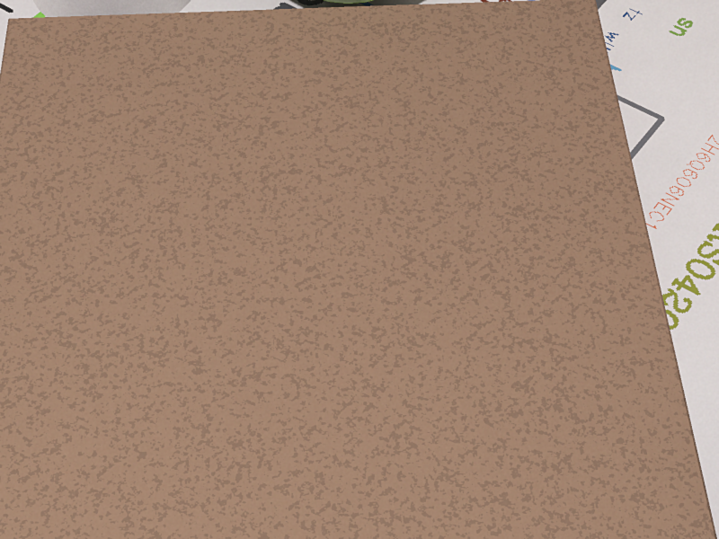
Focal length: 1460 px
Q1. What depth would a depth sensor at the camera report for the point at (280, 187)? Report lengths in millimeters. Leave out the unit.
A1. 479

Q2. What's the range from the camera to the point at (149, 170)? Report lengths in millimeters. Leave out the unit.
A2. 484

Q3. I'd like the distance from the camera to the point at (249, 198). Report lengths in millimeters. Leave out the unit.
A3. 476

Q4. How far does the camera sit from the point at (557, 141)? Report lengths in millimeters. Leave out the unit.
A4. 492

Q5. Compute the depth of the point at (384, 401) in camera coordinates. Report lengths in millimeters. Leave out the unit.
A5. 427

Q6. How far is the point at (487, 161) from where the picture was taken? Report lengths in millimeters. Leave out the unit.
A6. 486

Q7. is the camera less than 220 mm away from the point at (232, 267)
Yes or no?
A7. No

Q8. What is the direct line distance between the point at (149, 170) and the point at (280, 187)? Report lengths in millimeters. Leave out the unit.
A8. 44

